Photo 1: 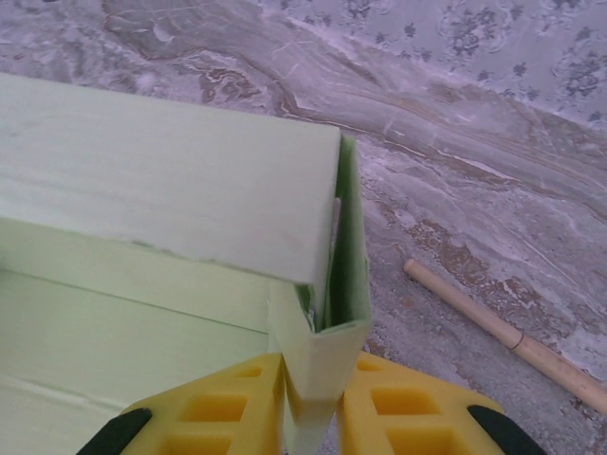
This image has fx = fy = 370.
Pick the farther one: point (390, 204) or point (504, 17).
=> point (504, 17)
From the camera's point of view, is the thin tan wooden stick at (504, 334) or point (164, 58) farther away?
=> point (164, 58)
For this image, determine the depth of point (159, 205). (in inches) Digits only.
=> 2.9
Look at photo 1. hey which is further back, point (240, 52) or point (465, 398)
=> point (240, 52)
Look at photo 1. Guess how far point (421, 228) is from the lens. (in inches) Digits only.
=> 10.6
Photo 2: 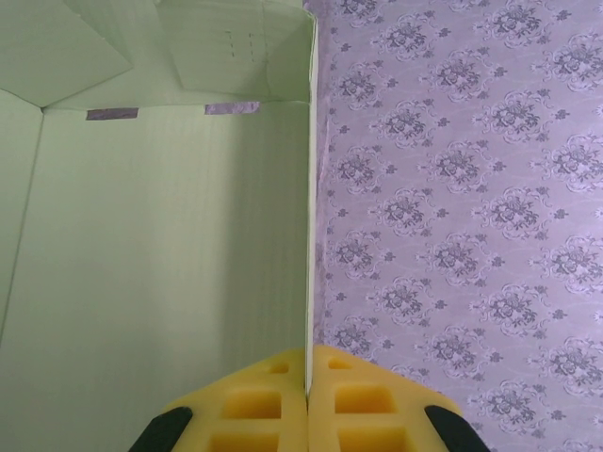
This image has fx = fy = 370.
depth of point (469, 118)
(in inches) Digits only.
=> 18.1
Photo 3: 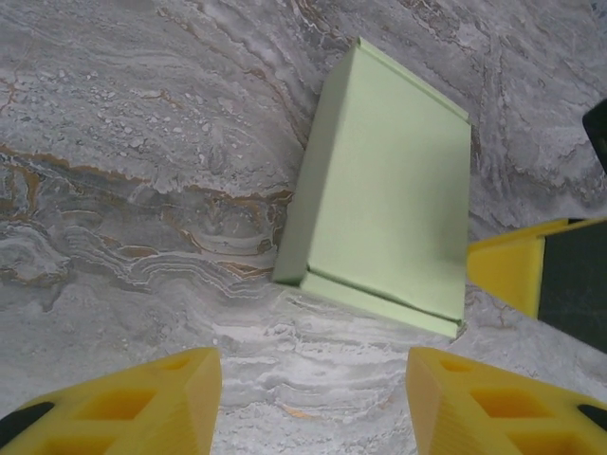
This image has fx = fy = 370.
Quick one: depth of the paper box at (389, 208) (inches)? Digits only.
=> 8.0
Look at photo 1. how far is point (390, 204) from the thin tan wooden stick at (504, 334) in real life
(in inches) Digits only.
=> 4.5
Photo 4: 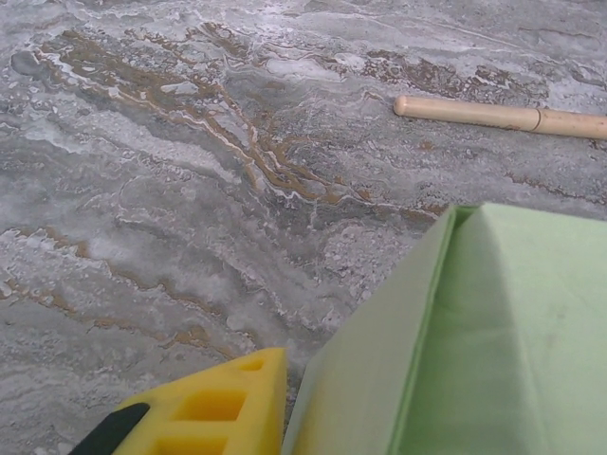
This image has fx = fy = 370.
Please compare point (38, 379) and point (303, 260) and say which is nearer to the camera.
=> point (38, 379)
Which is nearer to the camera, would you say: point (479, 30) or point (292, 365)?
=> point (292, 365)
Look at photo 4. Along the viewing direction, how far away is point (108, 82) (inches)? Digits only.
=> 6.6
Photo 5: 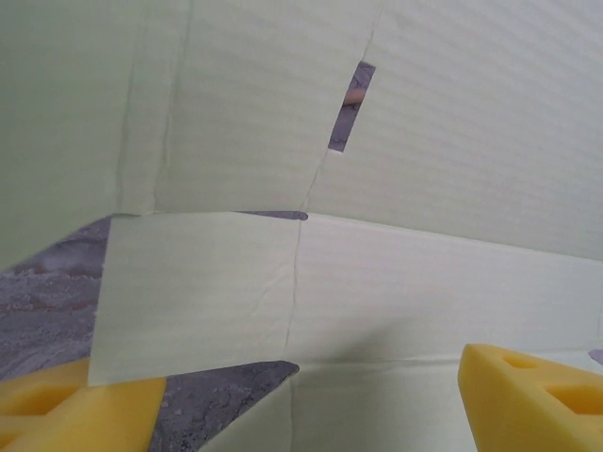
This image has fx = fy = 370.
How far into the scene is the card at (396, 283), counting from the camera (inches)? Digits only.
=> 4.4
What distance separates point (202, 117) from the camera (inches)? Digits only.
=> 2.8
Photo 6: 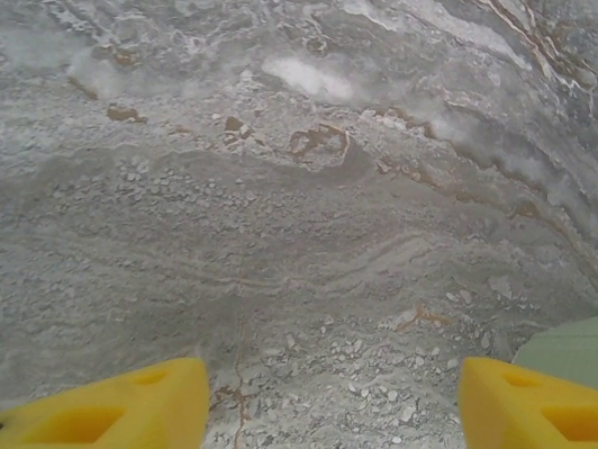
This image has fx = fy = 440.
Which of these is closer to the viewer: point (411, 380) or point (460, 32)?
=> point (411, 380)
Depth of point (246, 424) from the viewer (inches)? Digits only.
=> 5.1
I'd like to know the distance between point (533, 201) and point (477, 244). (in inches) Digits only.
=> 1.3
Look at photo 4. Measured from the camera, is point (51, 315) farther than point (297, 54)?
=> No.
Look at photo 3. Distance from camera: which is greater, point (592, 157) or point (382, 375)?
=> point (592, 157)
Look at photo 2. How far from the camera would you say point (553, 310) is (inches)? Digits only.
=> 16.8
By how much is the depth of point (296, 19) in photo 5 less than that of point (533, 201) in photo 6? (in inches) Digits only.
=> 3.9
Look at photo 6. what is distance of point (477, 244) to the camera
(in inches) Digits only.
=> 6.3
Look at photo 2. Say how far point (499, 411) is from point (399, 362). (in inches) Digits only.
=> 5.0
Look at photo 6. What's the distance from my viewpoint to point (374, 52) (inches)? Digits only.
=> 6.6
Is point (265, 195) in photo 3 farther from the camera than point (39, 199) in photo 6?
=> Yes.
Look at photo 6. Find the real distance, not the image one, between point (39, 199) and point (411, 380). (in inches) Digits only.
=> 5.0
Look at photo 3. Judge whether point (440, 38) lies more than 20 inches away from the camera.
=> No.
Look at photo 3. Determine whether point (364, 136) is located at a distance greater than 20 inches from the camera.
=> No.
